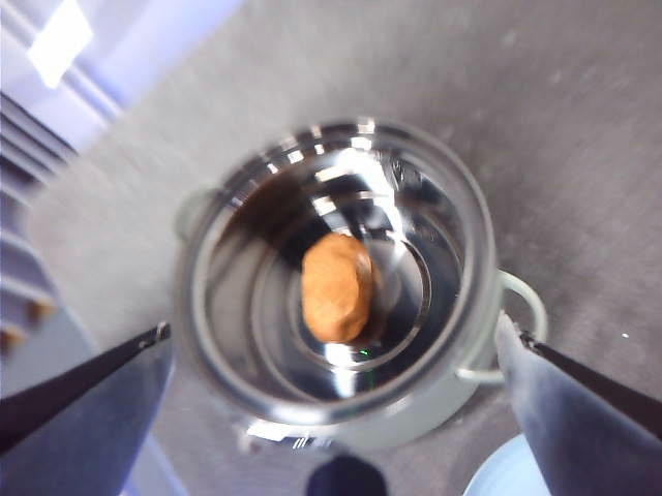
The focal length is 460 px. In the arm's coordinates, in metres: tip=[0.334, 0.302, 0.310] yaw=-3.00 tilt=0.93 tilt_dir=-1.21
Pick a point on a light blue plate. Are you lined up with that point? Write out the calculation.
Light blue plate: at (511, 472)
Where the gripper would land, going straight down: (435, 455)
Offset right in the image ≈ 0.056 m
Offset up in the image ≈ -0.014 m
Image right, in the arm's axes = (cos(yaw), sin(yaw)) = (cos(-3.00), sin(-3.00)) = (-0.990, -0.141)
Image up, in the arm's axes = (-sin(yaw), cos(yaw)) = (0.141, -0.990)
Move = offset right × image right + offset up × image up = 0.056 × (-0.990, -0.141) + (-0.014) × (0.141, -0.990) = (-0.057, 0.006) m
Goal = tip + move = (0.334, 0.302) + (-0.057, 0.006) = (0.277, 0.308) m
Distance to move = √((-0.057)² + 0.006²) = 0.057 m
Lined up (within 0.02 m)? 0.057 ≥ 0.02, so no
